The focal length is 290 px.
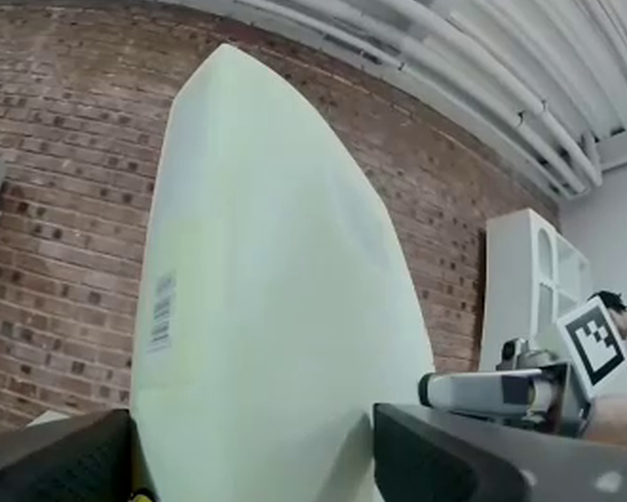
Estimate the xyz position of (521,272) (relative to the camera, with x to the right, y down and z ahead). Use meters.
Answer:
(0.988, 0.086, 1.244)

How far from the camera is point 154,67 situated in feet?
3.22

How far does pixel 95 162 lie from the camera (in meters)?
0.82

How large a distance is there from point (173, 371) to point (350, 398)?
0.192 ft

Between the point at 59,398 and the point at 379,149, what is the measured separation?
163.6 centimetres

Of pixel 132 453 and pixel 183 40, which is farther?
pixel 183 40

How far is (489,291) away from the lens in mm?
1369

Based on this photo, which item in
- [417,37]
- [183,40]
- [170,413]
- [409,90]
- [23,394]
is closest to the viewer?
[170,413]

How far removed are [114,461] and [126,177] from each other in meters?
1.05

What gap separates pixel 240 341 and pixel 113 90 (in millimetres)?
1300

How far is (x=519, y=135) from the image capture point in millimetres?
1716

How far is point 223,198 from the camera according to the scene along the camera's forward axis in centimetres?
8.1

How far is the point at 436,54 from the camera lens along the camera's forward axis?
1.29 m

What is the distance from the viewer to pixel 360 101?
1385 millimetres

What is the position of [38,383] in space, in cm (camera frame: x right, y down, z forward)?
(-86.0, 41.3, 60.1)

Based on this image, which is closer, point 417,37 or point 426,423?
point 426,423

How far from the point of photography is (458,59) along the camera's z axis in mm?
1303

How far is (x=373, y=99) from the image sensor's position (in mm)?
1431

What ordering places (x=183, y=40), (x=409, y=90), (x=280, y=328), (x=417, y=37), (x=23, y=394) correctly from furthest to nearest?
1. (x=409, y=90)
2. (x=417, y=37)
3. (x=183, y=40)
4. (x=23, y=394)
5. (x=280, y=328)

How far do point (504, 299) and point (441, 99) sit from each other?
1.14 meters

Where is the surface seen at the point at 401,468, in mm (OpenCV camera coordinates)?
(27, 60, 68)

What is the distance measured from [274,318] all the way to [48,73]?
148.2cm
